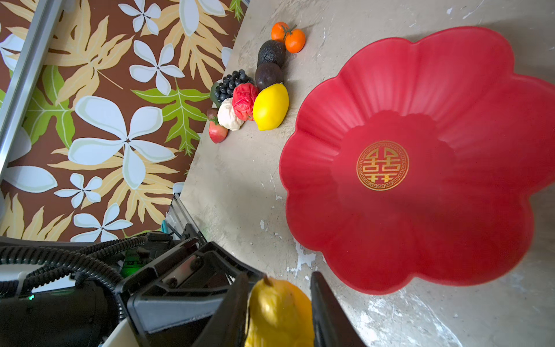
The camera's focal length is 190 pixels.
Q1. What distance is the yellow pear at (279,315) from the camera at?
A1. 8.7 cm

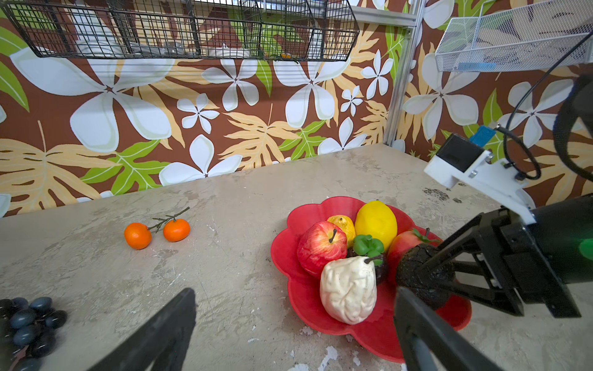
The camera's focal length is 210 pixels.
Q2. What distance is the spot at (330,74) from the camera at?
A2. 66.5 cm

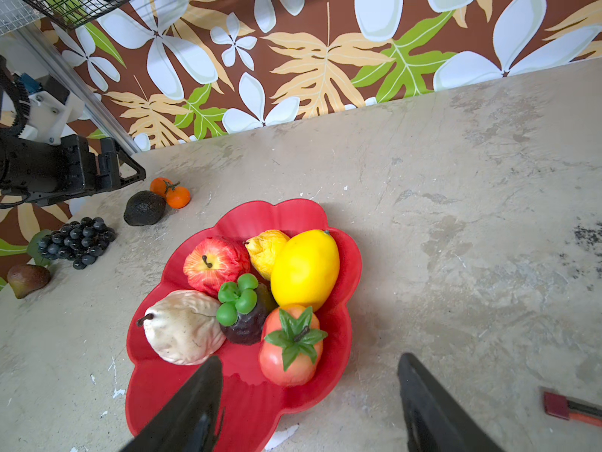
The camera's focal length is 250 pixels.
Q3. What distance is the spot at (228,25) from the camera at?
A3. 50.5 cm

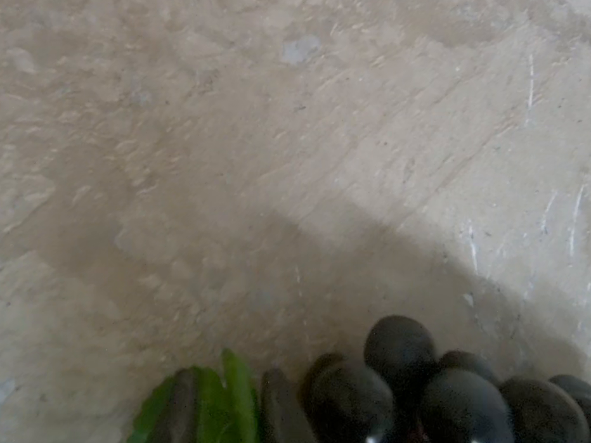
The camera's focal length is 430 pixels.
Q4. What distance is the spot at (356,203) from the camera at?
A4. 13.8 cm

